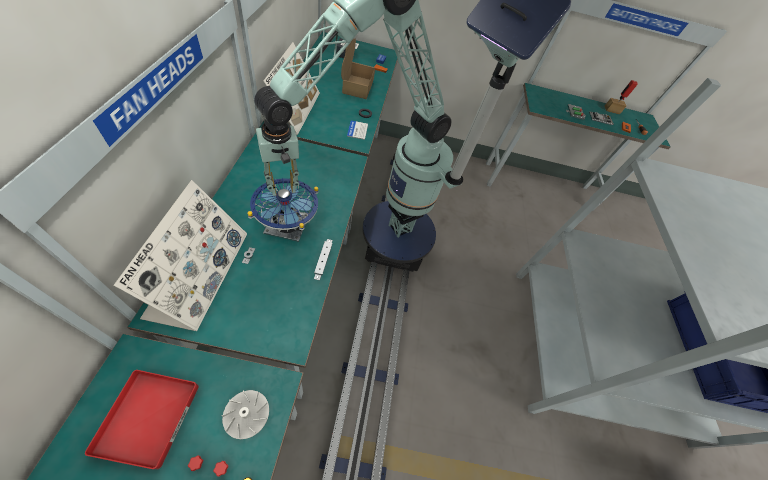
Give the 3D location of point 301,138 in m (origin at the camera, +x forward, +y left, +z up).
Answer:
(1.768, 0.439, 0.541)

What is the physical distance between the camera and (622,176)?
1.606 m

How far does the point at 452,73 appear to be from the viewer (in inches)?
102.16

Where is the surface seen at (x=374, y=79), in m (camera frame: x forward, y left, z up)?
(2.217, 0.063, 1.072)

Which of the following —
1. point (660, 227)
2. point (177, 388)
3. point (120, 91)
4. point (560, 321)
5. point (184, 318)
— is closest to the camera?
point (120, 91)

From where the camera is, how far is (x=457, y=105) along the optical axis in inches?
110.06

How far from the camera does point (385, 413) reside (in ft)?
5.709

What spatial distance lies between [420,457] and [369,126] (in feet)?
5.891

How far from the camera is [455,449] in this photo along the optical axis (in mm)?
1732

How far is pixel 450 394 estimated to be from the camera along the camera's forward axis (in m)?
1.886

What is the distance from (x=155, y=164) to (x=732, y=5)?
321.9cm

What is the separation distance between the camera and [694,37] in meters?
2.144

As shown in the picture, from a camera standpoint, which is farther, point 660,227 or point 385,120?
point 385,120

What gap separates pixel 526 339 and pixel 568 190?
1.671 metres

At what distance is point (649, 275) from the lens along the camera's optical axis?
73.70 inches

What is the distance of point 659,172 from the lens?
4.908 feet

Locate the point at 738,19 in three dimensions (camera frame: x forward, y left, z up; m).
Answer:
(2.055, -2.195, 1.365)

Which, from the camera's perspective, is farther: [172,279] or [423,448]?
[423,448]

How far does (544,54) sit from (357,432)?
2719mm

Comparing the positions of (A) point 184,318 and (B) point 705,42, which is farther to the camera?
(B) point 705,42

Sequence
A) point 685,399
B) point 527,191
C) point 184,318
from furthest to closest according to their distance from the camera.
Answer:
point 527,191
point 685,399
point 184,318

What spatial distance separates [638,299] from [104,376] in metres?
2.324

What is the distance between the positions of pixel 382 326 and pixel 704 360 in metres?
1.422
